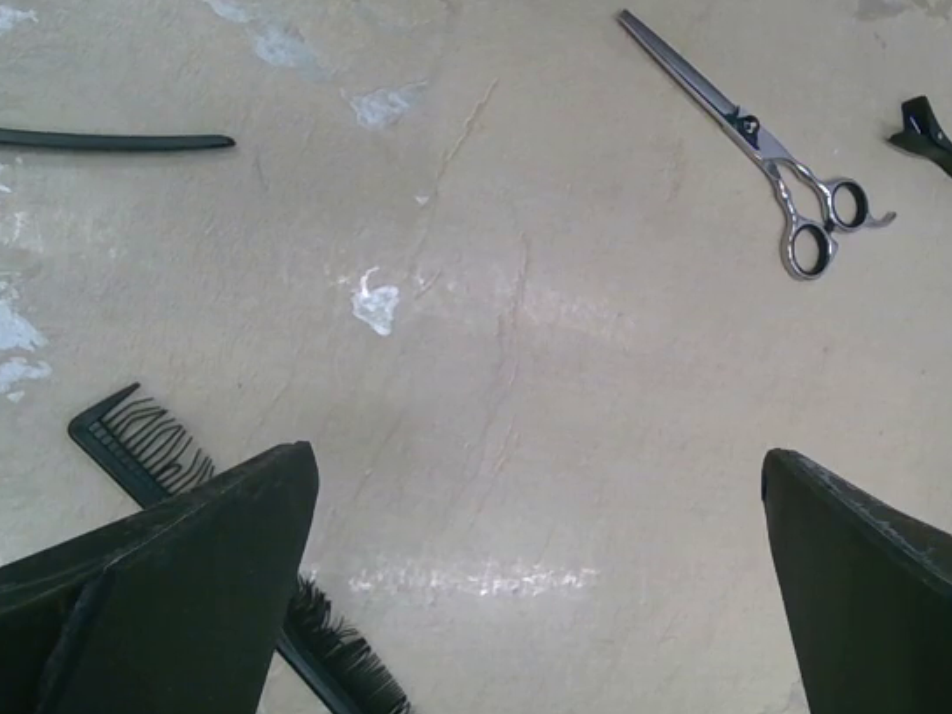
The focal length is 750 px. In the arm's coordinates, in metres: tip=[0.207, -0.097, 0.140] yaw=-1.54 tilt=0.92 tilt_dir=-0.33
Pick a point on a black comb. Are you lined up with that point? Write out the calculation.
Black comb: at (140, 445)
Going straight down, the gripper lands at: (394, 405)
Error right in the image ≈ -0.079 m
Error up in the image ≈ -0.010 m
Image right, in the arm's axes = (cos(yaw), sin(yaw)) = (cos(-1.54), sin(-1.54)) = (0.031, -1.000)
Image up, in the arm's axes = (-sin(yaw), cos(yaw)) = (1.000, 0.031)
Move = error right * image right + error up * image up = -0.079 * (0.031, -1.000) + (-0.010) * (1.000, 0.031) = (-0.012, 0.079) m
New position = tip + move = (0.207, -0.097) + (-0.012, 0.079) = (0.195, -0.018) m
Length of the move = sqrt((-0.012)^2 + 0.079^2) = 0.080 m
Lined up (within 0.02 m)? 0.080 >= 0.02, so no
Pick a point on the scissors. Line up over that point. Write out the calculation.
Scissors: at (763, 147)
Going straight down, the gripper lands at: (394, 405)
Error right in the image ≈ 0.157 m
Error up in the image ≈ 0.108 m
Image right, in the arm's axes = (cos(yaw), sin(yaw)) = (cos(-1.54), sin(-1.54)) = (0.031, -1.000)
Image up, in the arm's axes = (-sin(yaw), cos(yaw)) = (1.000, 0.031)
Move = error right * image right + error up * image up = 0.157 * (0.031, -1.000) + 0.108 * (1.000, 0.031) = (0.113, -0.154) m
New position = tip + move = (0.207, -0.097) + (0.113, -0.154) = (0.320, -0.251) m
Length of the move = sqrt(0.113^2 + (-0.154)^2) = 0.191 m
Lined up already (within 0.02 m)? 0.191 >= 0.02, so no
